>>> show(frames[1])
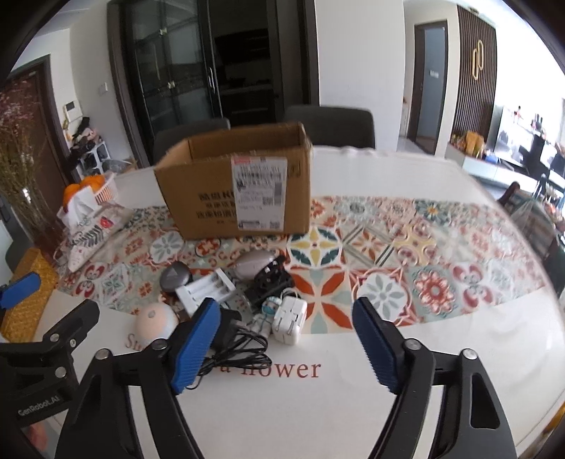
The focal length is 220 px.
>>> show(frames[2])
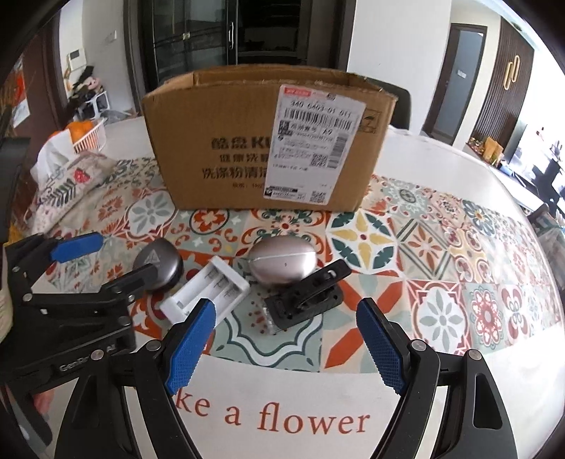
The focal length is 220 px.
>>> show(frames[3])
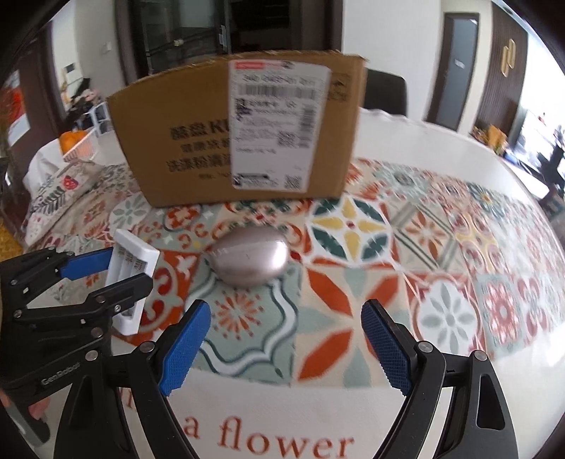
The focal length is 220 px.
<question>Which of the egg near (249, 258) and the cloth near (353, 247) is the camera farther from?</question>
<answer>the cloth</answer>
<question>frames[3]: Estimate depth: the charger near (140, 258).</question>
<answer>13.1cm</answer>
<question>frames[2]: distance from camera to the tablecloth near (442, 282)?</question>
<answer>21.0cm</answer>
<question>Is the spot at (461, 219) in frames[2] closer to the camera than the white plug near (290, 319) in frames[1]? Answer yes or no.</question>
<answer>no</answer>
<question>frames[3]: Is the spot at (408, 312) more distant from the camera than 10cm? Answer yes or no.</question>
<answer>yes</answer>
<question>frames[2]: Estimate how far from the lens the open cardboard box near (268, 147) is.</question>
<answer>19.1cm</answer>
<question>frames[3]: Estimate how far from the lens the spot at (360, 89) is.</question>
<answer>13.7cm</answer>
